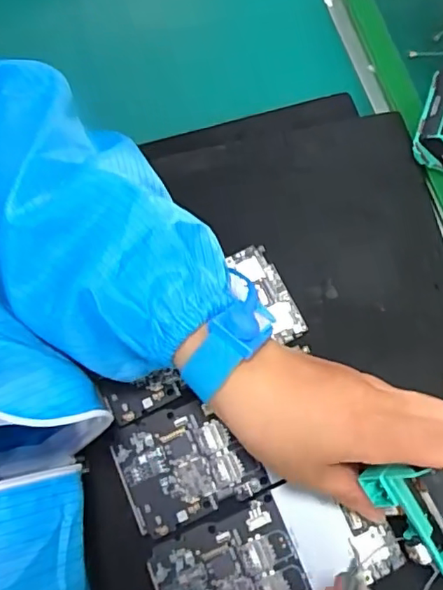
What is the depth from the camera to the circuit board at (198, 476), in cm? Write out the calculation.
Edge pixels: (138, 529), (265, 469)
True size parallel to the image plane ~ 8.1 cm
Size in pixels = sqrt((265 - 138)**2 + (529 - 469)**2) = 140 px
Focal length ~ 560 px
Distance from the camera = focal length * true size / size in pixels = 560 * 8.1 / 140 = 32.4 cm
